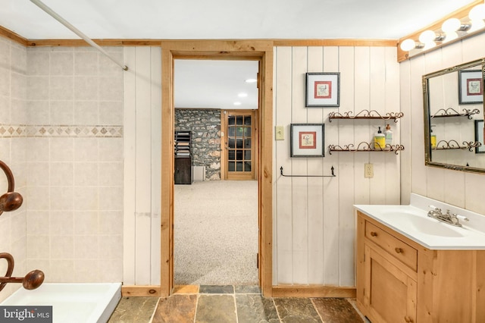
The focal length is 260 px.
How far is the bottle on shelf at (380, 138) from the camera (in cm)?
211.1
